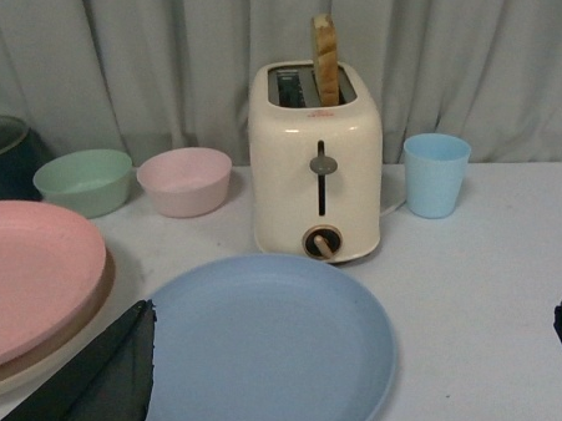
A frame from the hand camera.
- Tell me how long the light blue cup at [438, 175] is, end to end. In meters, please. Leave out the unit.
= 0.105
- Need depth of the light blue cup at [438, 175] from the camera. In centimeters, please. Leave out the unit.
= 56.0
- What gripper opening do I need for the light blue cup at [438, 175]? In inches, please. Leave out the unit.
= 2.6
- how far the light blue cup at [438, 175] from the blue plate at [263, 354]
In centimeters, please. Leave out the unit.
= 28.3
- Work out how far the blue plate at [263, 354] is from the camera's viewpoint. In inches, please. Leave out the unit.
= 16.5
